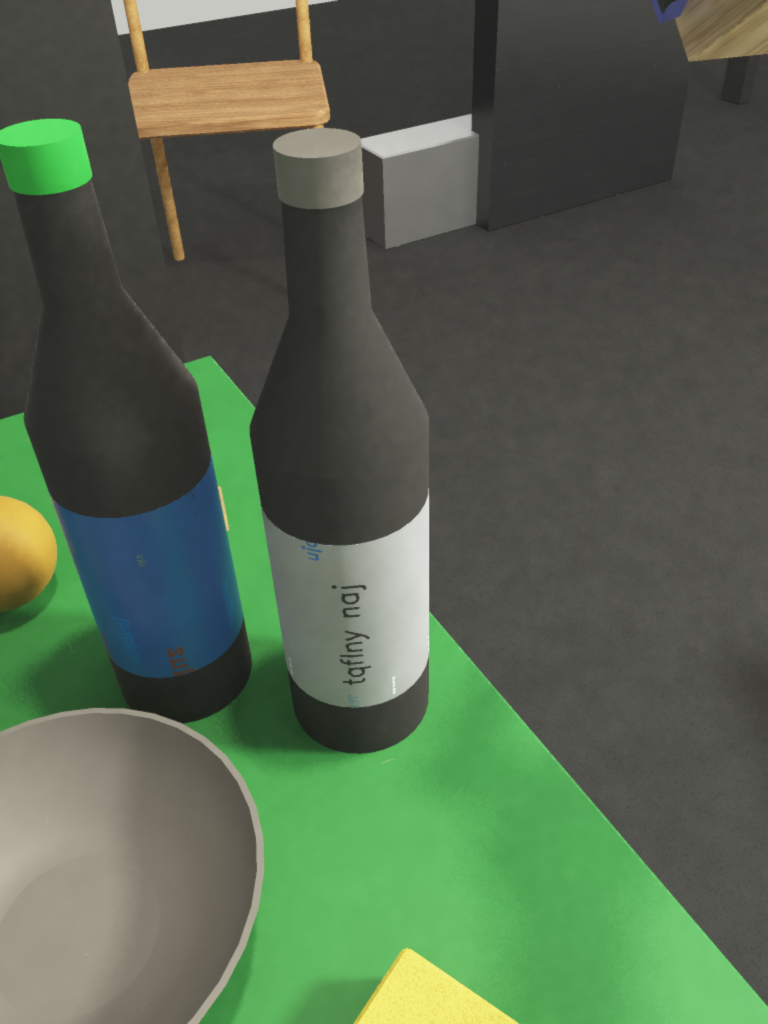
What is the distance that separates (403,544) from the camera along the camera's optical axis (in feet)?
1.258

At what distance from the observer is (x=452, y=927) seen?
39.7 centimetres

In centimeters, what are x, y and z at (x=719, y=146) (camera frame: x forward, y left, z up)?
(286.9, -108.6, 118.3)

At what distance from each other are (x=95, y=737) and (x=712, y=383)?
165.0 centimetres

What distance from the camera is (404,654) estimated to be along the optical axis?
0.430 m

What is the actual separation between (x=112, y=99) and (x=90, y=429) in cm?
51.1

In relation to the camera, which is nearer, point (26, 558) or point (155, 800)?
point (155, 800)

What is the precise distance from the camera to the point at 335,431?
1.119 ft

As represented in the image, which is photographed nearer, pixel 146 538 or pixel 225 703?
pixel 146 538

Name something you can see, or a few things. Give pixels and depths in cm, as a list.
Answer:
- bottle (123, 449): 36.7 cm

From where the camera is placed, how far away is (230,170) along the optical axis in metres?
2.848

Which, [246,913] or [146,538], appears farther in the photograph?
[146,538]

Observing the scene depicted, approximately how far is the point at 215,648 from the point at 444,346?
5.196 feet

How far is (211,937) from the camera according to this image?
38.1 cm

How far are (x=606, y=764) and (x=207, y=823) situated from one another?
2.768 ft

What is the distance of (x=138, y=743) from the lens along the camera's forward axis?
17.16 inches

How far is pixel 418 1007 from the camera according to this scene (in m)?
0.345

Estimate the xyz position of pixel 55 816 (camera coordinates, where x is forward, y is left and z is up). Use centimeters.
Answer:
(43.3, 16.1, -14.9)
